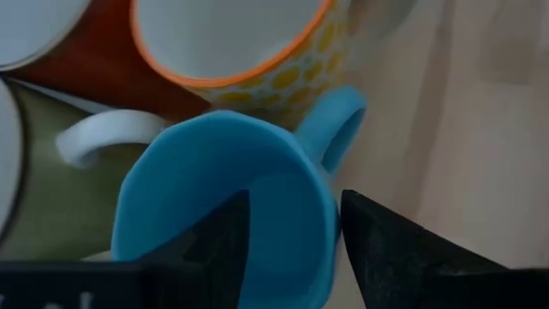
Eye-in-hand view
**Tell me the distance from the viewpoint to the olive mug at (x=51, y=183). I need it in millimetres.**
About 122 mm

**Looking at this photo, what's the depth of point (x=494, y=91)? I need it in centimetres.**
About 29.6 cm

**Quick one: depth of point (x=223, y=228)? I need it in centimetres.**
About 7.5 cm

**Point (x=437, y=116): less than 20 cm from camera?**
Nope

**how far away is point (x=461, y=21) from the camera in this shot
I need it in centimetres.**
About 31.5 cm

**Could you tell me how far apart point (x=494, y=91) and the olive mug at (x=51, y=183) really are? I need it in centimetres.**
About 35.5 cm

